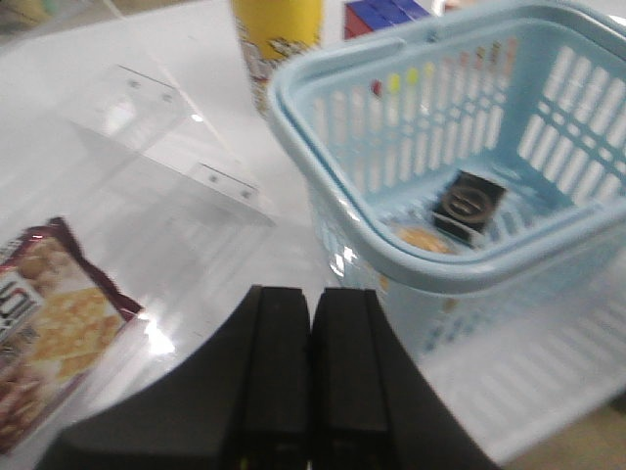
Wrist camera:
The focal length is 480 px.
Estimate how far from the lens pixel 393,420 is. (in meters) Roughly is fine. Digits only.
0.07
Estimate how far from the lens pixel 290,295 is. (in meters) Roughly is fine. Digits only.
0.11
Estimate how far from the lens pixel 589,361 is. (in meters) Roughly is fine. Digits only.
0.41
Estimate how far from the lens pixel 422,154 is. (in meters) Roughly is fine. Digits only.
0.50
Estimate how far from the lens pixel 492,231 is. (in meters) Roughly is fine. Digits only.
0.50
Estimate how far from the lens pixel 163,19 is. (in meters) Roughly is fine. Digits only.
0.81
